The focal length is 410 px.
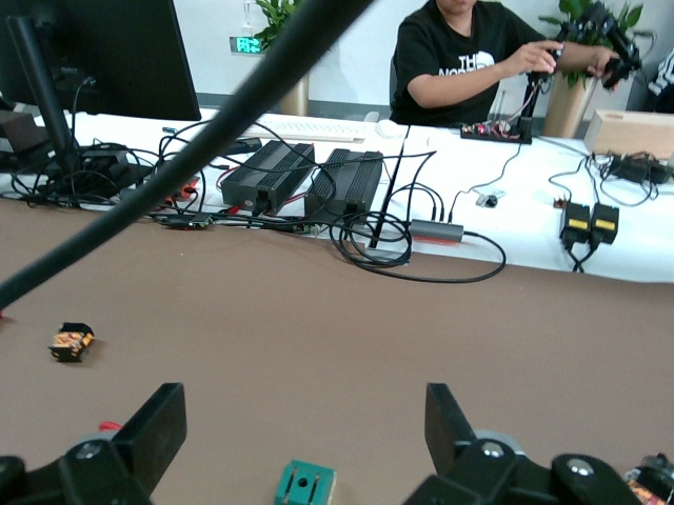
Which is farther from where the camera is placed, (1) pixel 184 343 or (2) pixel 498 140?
(2) pixel 498 140

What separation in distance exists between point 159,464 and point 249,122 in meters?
0.110

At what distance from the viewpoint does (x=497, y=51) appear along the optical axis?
1293 mm

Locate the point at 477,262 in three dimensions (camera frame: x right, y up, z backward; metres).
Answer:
(0.233, -0.009, -0.690)

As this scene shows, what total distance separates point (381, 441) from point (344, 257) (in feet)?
1.100

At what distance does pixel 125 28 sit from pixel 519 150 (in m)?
0.973

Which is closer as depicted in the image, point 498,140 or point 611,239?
point 611,239

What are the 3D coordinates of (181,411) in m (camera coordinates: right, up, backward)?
(-0.057, -0.056, -0.147)

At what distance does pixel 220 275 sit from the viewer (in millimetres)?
661

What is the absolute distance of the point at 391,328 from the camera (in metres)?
0.568

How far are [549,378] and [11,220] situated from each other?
0.976 m

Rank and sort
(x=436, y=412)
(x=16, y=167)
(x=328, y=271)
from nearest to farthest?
(x=436, y=412), (x=328, y=271), (x=16, y=167)

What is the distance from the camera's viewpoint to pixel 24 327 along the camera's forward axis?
22.20 inches

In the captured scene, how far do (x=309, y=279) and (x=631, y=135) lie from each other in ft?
3.163

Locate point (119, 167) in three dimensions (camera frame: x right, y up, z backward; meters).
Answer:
(-0.512, 0.208, -0.942)

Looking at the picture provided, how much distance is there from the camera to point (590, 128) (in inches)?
44.94

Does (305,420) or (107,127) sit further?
(107,127)

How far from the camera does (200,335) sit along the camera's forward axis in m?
0.557

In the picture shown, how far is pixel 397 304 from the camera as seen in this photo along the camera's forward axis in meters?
0.608

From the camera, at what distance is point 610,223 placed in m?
0.754

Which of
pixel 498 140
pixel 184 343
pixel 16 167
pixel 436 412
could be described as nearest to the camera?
pixel 436 412

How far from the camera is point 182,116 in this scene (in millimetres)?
839

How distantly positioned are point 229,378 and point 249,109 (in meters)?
0.467
